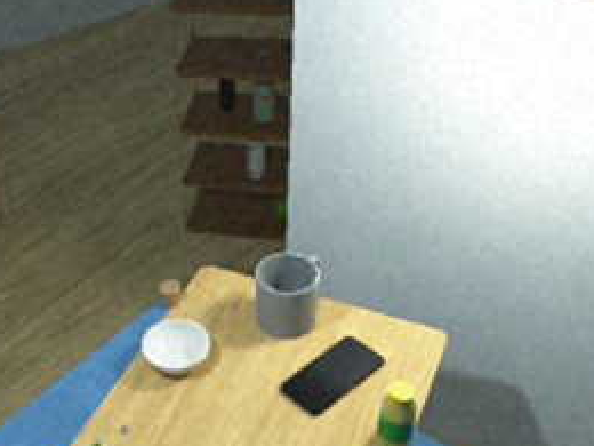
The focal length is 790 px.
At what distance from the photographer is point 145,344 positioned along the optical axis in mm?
1113

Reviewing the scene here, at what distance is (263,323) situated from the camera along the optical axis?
1.18 m

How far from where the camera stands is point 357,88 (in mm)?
1274

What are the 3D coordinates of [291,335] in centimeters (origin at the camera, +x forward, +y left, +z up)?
(117.3, 0.9, -16.6)

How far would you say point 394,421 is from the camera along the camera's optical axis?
1.00m

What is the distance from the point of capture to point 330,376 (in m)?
1.11

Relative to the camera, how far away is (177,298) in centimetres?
121.6

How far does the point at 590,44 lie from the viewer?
3.430 feet

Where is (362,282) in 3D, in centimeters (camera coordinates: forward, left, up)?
(148.2, -11.6, -11.0)

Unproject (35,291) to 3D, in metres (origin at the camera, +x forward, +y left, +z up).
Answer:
(2.317, 0.797, -0.208)

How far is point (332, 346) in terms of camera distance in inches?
45.69

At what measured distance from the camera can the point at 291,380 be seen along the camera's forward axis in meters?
1.10
